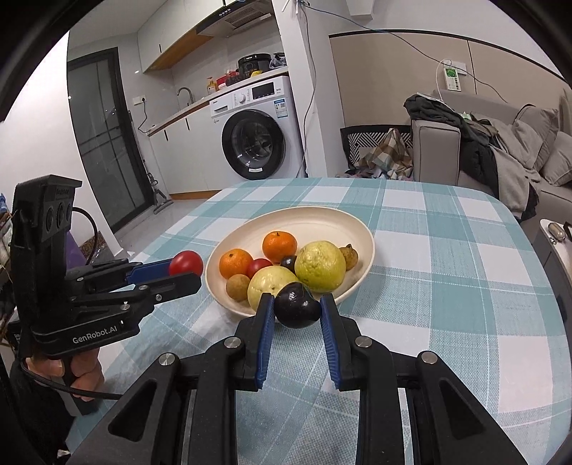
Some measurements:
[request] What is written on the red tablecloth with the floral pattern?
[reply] The tablecloth is blue-green and white checked.
[request] Work out whether the spot at pixel 408,159 or the small brown round fruit at 238,287 is the more distant one.
[reply] The spot at pixel 408,159.
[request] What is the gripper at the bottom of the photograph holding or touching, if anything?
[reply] A dark, shiny, round object
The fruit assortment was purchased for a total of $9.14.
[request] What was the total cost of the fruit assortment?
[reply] The fruit assortment cost $9.14 in total.
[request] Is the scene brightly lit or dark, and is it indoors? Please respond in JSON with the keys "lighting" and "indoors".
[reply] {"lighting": "bright", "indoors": true}
[request] how far away is the spot at pixel 339,431 from the camera in this shot
[reply] 11.4 cm.
